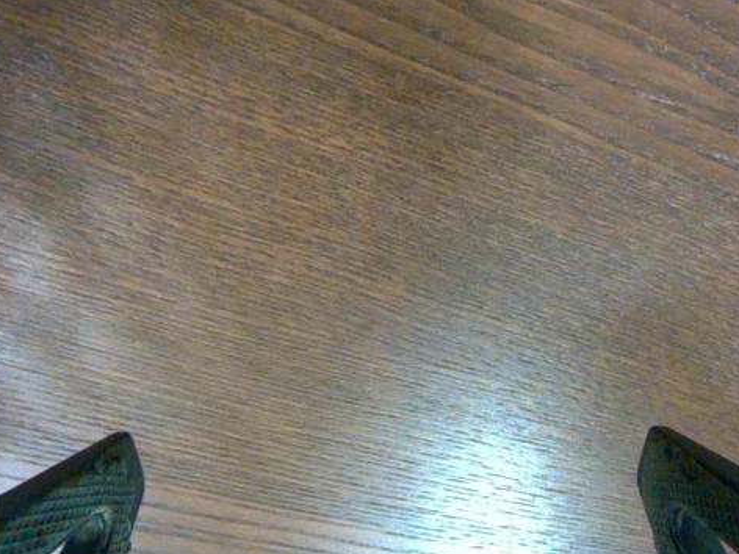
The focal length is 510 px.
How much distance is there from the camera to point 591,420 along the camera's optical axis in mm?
153

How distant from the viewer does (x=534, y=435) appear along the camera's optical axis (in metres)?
0.155

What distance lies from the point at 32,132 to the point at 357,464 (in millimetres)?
126

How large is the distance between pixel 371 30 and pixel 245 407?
0.108m

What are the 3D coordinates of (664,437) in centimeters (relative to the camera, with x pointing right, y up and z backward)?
(5.2, -2.8, -8.6)

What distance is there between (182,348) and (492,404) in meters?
0.091

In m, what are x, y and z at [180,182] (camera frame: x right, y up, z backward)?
(-0.047, 0.024, -0.130)

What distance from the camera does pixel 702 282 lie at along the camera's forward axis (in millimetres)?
137

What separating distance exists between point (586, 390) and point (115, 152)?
0.145 metres

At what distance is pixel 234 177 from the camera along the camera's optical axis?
0.129 meters

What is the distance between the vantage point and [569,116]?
0.123 meters

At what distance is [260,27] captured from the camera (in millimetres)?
117

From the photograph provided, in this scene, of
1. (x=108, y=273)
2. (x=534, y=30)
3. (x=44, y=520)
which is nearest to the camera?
(x=44, y=520)

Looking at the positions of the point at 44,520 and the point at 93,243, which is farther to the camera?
the point at 93,243

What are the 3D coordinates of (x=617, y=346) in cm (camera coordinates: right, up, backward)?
(7.2, -2.0, -14.4)

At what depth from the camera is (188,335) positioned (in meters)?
0.144

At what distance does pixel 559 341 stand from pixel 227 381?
0.096m

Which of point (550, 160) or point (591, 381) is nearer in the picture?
point (550, 160)

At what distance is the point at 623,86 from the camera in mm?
120

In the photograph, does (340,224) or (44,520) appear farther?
(340,224)

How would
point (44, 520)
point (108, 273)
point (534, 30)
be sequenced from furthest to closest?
point (108, 273) > point (534, 30) > point (44, 520)

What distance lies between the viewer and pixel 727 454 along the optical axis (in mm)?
157

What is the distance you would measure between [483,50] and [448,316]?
69 mm
